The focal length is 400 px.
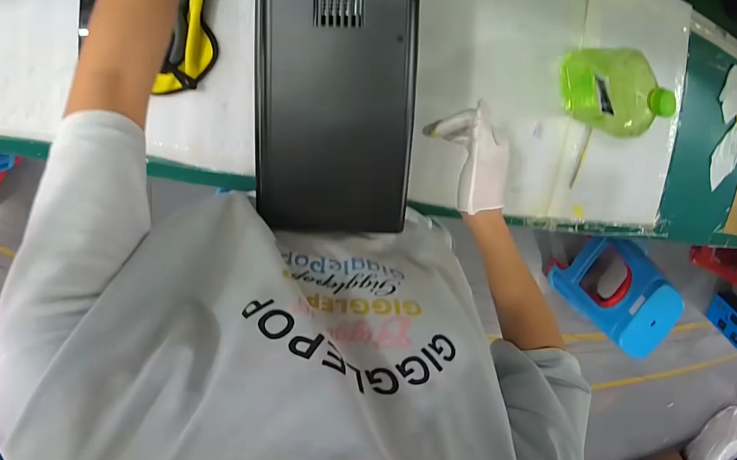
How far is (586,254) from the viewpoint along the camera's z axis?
1.312m

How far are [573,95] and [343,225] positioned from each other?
365 millimetres

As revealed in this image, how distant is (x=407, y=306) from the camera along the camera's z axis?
277mm

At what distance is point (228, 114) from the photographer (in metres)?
0.496

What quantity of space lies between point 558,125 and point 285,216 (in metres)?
0.423

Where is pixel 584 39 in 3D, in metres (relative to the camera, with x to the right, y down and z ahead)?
(0.330, -0.261, 0.480)

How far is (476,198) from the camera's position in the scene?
1.190 feet

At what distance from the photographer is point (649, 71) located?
37.2cm

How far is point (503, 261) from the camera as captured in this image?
373 mm

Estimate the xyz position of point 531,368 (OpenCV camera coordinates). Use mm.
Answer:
(146, 124, 319)

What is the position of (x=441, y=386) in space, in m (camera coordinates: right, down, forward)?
(0.048, 0.099, 0.239)

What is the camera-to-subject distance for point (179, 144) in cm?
50.5

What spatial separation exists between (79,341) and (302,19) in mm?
274

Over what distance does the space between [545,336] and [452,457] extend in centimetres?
21.0

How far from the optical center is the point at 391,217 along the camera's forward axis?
0.360 m

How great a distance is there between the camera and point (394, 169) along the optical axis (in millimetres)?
342

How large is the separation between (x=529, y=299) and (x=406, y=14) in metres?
0.282
